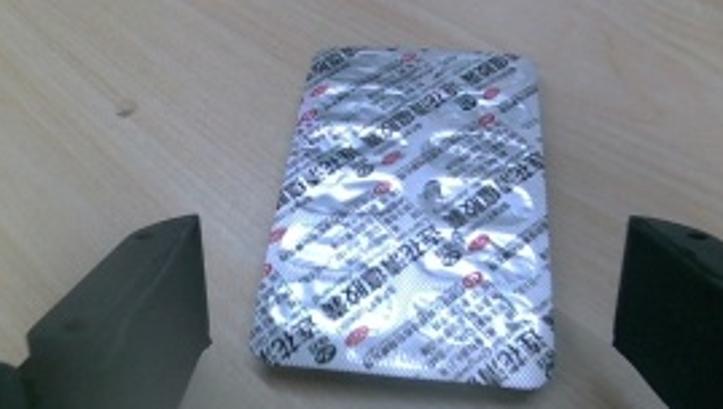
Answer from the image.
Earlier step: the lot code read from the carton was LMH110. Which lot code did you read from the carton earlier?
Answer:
The lot code I read from the carton was LMH110.
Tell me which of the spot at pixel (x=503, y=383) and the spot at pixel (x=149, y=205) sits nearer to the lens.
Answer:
spot at pixel (x=503, y=383)
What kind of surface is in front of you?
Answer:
A light wood-grain surface
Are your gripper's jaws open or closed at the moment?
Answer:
My gripper's jaws are open, with a wide gap between them.
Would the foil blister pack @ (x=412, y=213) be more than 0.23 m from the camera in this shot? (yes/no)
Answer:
no
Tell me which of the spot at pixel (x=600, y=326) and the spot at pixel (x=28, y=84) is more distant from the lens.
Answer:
spot at pixel (x=28, y=84)
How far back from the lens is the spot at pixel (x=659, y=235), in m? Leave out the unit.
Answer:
0.085
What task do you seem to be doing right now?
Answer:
I seem to be reaching down to pick up a foil blister pack.
